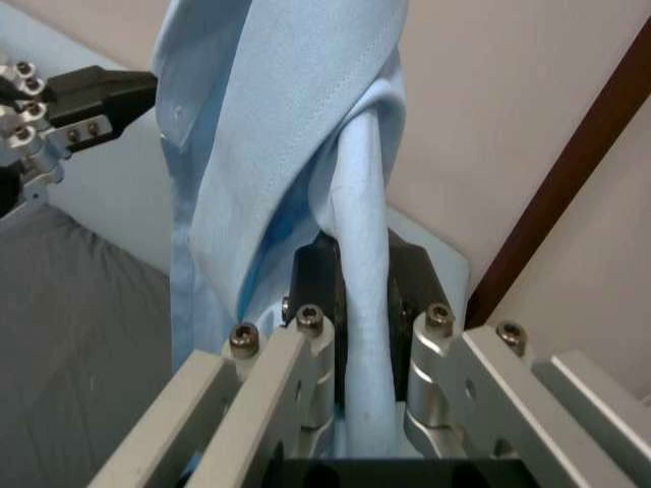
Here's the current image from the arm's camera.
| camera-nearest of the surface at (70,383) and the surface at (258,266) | The surface at (258,266). |
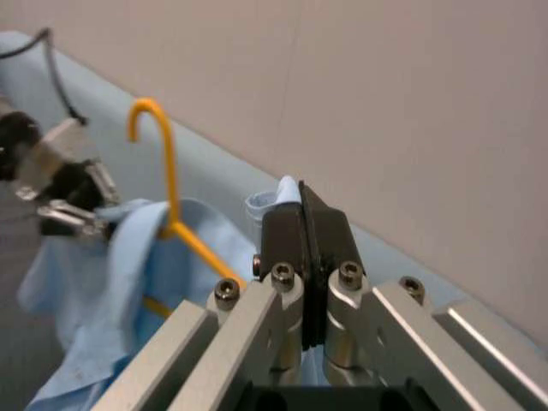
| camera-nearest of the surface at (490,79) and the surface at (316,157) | The surface at (490,79). |
